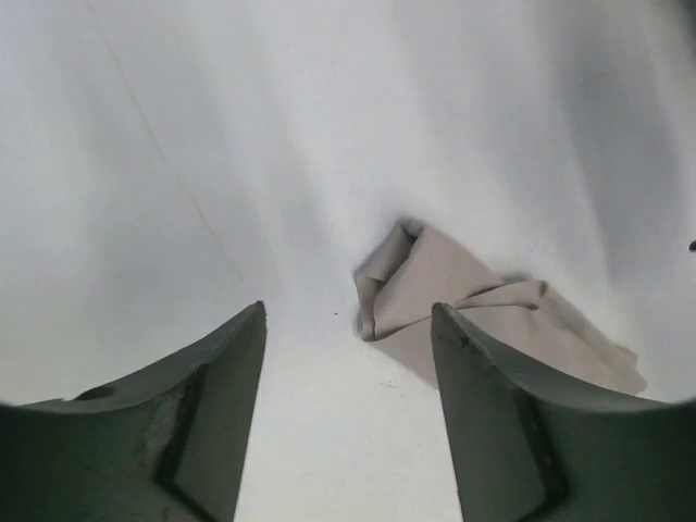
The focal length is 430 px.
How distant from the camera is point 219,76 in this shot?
0.228m

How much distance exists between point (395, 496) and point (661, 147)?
1.039 ft

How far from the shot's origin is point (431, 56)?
26.4cm

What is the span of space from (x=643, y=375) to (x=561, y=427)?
1.081 feet

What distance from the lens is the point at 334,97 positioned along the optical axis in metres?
0.247

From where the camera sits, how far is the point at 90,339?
213 mm

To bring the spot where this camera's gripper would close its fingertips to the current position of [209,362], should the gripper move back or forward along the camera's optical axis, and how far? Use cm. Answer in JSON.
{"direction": "back", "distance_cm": 5.6}

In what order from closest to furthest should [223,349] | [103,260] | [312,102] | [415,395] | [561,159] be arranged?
[223,349]
[103,260]
[312,102]
[415,395]
[561,159]

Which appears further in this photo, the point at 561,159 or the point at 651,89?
the point at 651,89

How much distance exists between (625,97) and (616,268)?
0.410ft

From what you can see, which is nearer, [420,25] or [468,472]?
[468,472]

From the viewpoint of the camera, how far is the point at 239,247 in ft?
0.763

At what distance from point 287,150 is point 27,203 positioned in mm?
131

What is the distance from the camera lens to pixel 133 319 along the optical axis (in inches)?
8.58

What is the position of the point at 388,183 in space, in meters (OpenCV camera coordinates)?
(0.022, -0.049, 0.257)

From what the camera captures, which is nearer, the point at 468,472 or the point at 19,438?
the point at 19,438

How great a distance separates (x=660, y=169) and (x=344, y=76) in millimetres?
251

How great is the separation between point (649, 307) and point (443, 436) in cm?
19.1

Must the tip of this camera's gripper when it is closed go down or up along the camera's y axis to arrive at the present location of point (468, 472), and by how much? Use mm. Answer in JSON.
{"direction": "down", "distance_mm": 34}

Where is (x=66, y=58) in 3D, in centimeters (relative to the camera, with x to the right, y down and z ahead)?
(-14.1, -10.2, 20.8)

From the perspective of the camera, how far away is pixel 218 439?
0.320ft

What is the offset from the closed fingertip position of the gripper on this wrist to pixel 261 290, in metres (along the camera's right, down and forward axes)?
(-0.048, -0.003, 0.087)

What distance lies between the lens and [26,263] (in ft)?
0.670

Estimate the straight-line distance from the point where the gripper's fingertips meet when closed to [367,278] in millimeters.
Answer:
106

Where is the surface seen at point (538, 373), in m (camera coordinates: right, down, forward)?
(0.038, 0.022, 0.086)

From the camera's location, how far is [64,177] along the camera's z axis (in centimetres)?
20.8

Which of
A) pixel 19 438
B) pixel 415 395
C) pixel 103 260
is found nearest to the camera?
pixel 19 438
